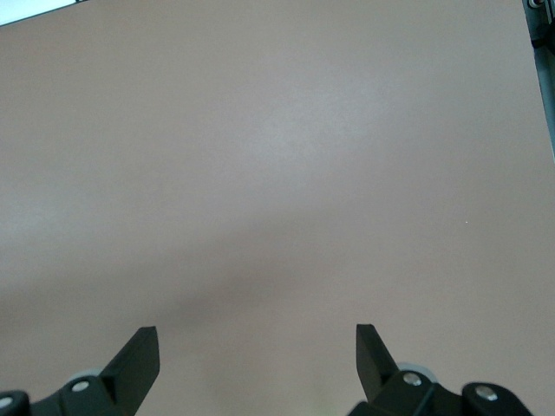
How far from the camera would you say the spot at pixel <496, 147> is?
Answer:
62.0 cm or so.
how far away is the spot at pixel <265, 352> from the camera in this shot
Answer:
Around 65.1 cm.
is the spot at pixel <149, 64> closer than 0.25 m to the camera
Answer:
Nope
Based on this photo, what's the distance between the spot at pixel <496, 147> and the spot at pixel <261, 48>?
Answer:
Roughly 47.0 cm.
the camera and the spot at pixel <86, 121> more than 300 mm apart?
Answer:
Yep
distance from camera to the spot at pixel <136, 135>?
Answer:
Maybe 60.9 cm.
